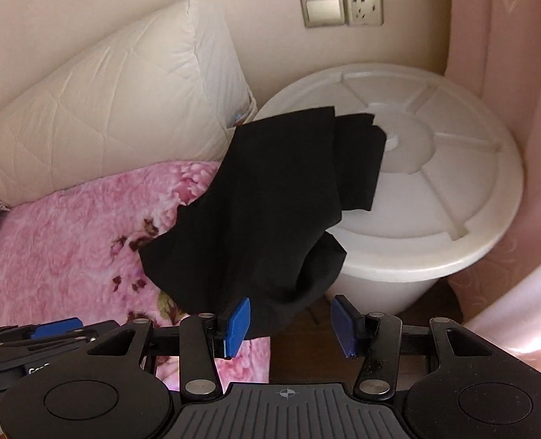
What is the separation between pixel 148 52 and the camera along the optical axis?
1.433 feet

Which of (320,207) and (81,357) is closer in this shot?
(81,357)

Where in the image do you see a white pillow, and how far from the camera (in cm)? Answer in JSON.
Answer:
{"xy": [121, 99], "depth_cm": 47.8}

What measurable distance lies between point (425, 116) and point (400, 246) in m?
0.285

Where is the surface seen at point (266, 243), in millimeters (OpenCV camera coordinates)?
(-4, 24, 304)

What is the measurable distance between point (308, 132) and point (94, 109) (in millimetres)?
423

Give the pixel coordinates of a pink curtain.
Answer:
[526, 76]

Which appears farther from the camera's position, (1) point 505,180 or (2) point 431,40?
(2) point 431,40

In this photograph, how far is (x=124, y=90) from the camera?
46.8 centimetres

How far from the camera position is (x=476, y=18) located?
1.104 ft

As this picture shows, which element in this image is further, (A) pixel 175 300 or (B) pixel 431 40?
(B) pixel 431 40

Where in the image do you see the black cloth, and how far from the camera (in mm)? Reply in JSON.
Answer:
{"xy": [264, 226], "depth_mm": 319}

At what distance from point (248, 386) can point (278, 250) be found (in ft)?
0.788

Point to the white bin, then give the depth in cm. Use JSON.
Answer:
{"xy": [438, 179], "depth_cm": 39.2}

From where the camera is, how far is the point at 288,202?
0.333 m

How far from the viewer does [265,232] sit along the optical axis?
31.3cm

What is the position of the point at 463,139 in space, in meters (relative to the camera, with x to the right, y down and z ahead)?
(0.327, -0.142, 0.421)

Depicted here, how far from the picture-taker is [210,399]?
55mm

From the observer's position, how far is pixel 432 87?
1.656ft

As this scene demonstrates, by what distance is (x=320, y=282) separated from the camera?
0.287 meters

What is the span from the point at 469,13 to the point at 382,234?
1.451 ft
